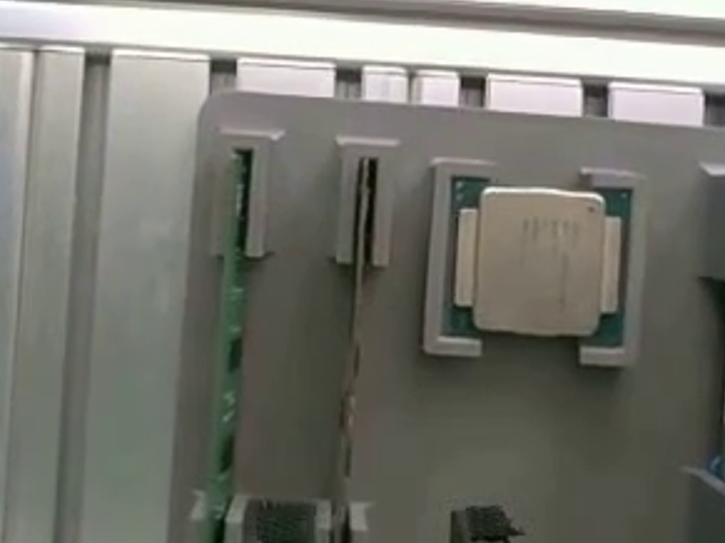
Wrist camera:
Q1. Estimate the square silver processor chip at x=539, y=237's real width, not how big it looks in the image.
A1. 1.6 inches.

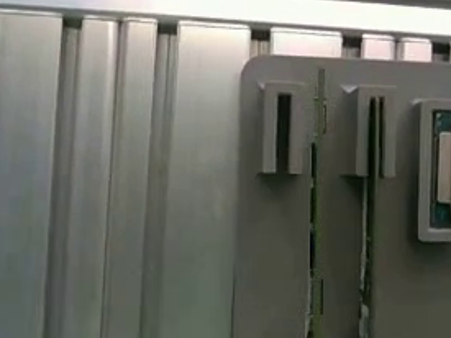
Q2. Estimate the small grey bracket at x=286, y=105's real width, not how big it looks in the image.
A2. 0.7 inches.

